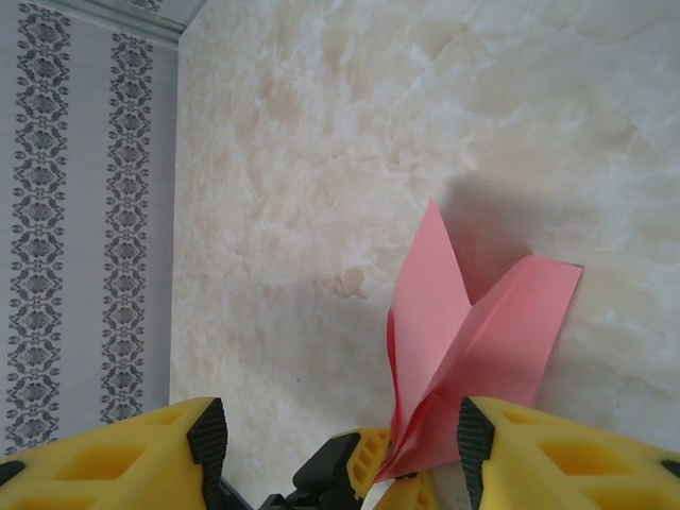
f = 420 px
<question>What distance separates the paper near (478, 330) from the camera? (Unit: mm)</question>
<answer>approx. 254 mm</answer>
<question>What distance separates the point at (462, 388) from the camera? (Unit: mm)</question>
<answer>approx. 262 mm</answer>
<question>What distance separates the point at (447, 36) from the camera? (Unit: mm)</question>
<answer>approx. 284 mm</answer>
<question>What distance separates the point at (3, 116) from the camera? (Unit: mm)</question>
<answer>approx. 656 mm</answer>
<question>What distance separates the point at (225, 158) from the camera? (Unit: mm)</question>
<answer>approx. 583 mm</answer>
<question>What distance separates the point at (259, 343) from the camera? (Unit: mm)</question>
<answer>approx. 490 mm</answer>
<question>Which is farther from the spot the photo was taken from, the point at (259, 172) or the point at (525, 156)?</question>
<answer>the point at (259, 172)</answer>
<question>The point at (259, 343) to the paper near (478, 330), how far? (Unit: mm)</question>
<answer>approx. 301 mm</answer>
